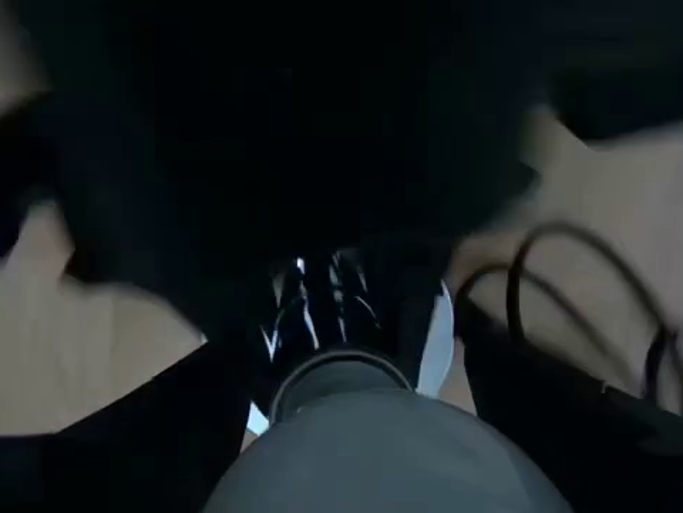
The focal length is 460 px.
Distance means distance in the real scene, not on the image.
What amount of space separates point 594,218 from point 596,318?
0.041 m

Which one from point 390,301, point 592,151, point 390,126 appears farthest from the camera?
point 592,151

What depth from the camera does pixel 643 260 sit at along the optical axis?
0.624 ft

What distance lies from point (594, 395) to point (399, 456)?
0.034 meters

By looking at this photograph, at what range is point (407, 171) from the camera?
1.47 inches

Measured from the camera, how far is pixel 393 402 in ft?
0.221

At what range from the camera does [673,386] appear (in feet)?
0.661

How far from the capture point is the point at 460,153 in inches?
1.46

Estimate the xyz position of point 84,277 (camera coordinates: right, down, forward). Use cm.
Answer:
(-5.5, 0.4, 9.5)

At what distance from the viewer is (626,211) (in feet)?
0.611

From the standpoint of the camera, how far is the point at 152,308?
7.24 inches

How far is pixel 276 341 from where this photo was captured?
0.117 m

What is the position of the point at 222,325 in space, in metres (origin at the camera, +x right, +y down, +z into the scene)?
(-0.029, 0.017, 0.111)

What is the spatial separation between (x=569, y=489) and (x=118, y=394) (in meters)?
0.177

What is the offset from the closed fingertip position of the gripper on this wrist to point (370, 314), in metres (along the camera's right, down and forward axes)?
(0.003, -0.004, 0.010)

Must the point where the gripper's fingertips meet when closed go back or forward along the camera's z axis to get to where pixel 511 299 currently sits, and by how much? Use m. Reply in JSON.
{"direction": "forward", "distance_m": 0.081}

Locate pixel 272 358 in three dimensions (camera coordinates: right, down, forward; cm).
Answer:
(-1.8, 2.6, 11.7)

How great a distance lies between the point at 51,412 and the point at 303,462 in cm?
18.1

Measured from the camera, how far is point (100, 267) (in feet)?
0.309

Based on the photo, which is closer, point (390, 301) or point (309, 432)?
point (309, 432)

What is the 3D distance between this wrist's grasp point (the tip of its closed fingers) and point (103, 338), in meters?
0.128

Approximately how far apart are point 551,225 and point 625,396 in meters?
0.125

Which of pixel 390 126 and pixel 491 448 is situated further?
pixel 491 448

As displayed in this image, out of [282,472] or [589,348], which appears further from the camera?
[589,348]

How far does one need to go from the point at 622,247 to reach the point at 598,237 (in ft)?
0.036

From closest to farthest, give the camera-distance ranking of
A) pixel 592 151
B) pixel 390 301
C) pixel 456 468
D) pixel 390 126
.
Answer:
pixel 390 126 → pixel 456 468 → pixel 390 301 → pixel 592 151

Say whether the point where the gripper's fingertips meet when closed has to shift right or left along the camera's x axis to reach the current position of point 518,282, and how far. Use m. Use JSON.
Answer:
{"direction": "right", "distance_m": 0.066}
